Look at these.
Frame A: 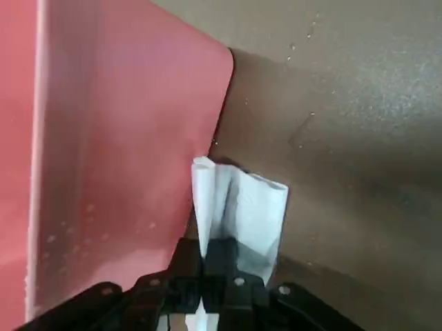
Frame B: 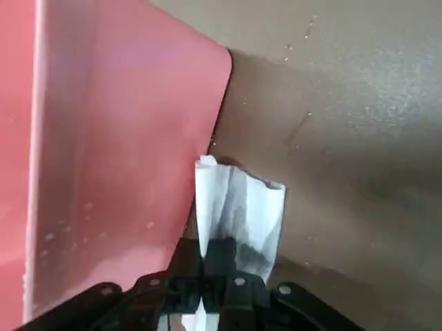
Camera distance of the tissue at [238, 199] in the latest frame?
157 mm
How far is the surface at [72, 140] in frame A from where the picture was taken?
89 mm
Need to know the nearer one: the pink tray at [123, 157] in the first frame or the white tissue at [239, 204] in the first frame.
The pink tray
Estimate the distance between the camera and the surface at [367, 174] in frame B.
118 mm
